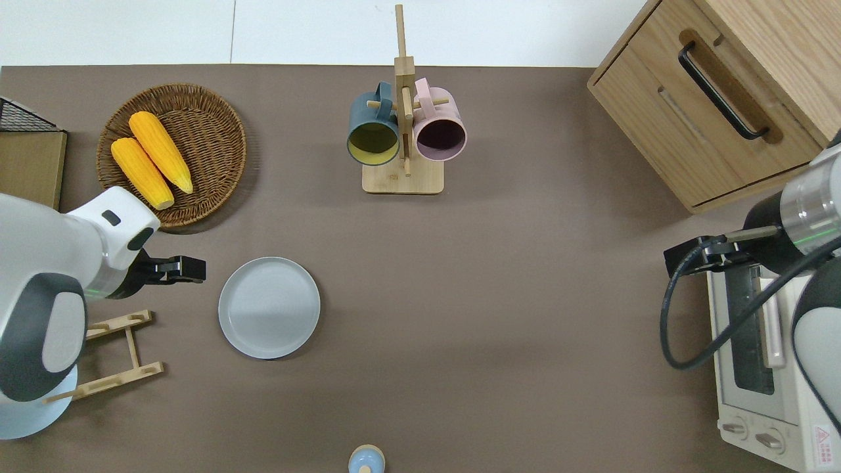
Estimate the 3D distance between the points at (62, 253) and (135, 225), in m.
0.089
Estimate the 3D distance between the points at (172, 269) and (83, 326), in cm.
16.6
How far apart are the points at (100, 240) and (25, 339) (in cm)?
13.3
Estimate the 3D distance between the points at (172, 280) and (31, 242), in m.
0.240
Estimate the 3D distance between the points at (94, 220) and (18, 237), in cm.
12.4
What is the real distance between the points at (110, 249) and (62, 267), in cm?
6.6
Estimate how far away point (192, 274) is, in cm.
61.0
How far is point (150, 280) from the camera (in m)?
0.600
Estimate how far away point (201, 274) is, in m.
0.637
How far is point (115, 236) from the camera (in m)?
0.494
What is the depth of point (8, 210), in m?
0.374
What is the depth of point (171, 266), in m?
0.591
